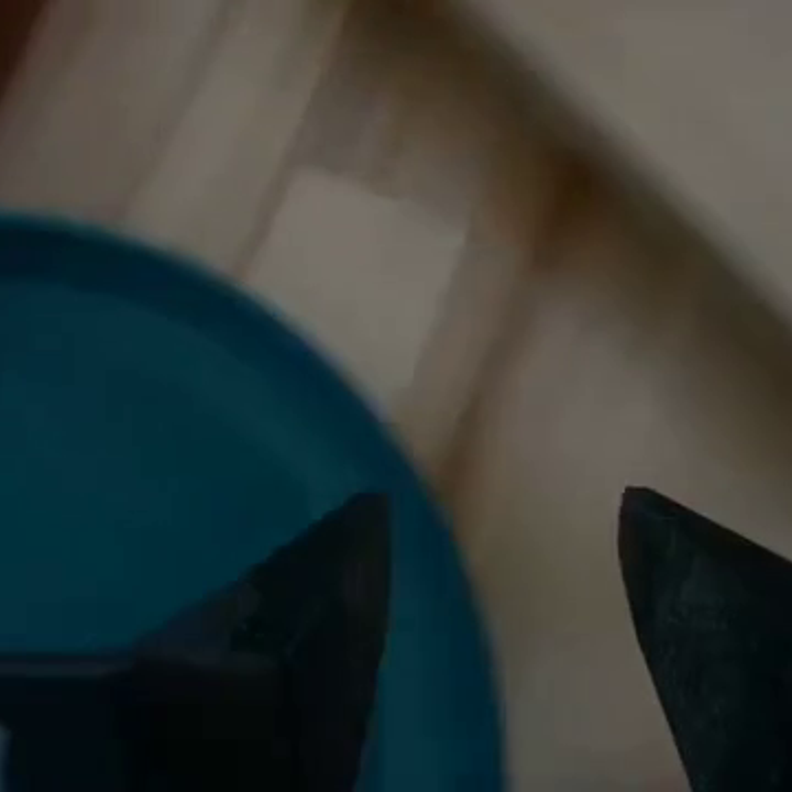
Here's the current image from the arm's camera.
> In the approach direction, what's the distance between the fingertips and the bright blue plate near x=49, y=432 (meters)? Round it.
about 0.04 meters
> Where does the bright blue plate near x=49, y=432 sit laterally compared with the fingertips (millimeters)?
left: 96 millimeters
